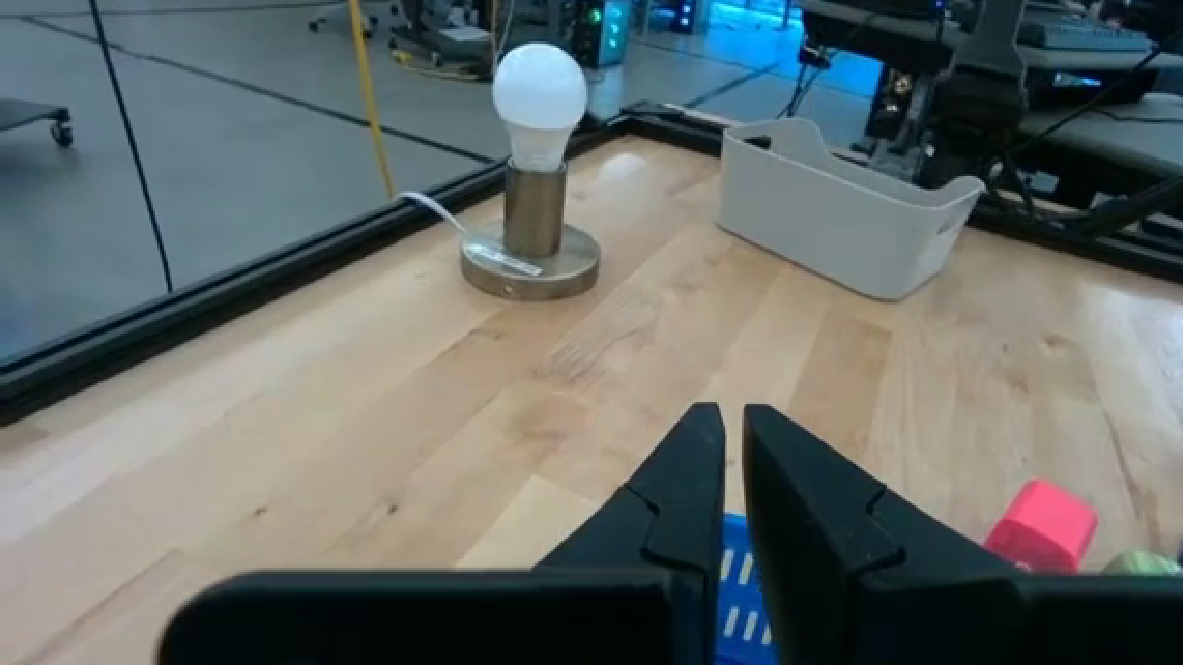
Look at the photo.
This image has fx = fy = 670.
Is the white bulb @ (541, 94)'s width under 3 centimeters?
No.
